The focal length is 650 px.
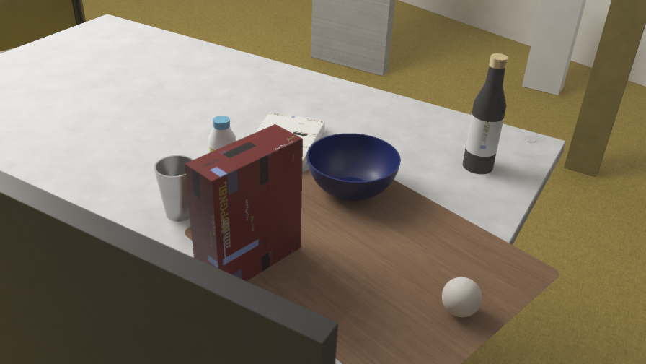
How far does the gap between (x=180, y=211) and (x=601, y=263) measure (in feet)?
5.214

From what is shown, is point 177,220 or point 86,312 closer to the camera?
point 86,312

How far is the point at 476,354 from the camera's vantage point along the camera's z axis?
71.28 inches

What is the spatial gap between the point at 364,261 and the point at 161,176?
355 mm

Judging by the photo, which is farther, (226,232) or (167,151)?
(167,151)

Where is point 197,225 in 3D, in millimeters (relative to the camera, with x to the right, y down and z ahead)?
(-178, 62, 923)

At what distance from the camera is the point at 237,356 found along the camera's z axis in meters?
0.444

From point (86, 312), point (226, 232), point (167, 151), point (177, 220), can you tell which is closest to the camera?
point (86, 312)

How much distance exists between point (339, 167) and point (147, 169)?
0.365 meters

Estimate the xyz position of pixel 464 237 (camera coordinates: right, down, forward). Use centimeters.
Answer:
(23.9, 9.4, 109.8)

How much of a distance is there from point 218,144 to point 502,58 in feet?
1.729

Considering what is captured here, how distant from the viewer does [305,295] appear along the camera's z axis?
3.179 feet

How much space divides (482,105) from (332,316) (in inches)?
19.95

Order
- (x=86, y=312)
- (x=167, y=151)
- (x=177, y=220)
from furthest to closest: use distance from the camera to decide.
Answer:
(x=167, y=151), (x=177, y=220), (x=86, y=312)

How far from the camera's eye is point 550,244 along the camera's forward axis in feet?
7.325

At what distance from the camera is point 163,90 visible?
152.1 cm

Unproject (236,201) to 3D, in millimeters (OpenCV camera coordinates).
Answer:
(-120, 26, 896)

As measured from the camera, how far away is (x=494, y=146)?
1240mm

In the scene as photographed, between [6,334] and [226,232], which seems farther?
[226,232]

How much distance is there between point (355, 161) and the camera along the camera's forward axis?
1248mm

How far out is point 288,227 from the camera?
39.83 inches

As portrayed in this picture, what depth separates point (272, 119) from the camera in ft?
4.525

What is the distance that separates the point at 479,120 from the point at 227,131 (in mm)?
464
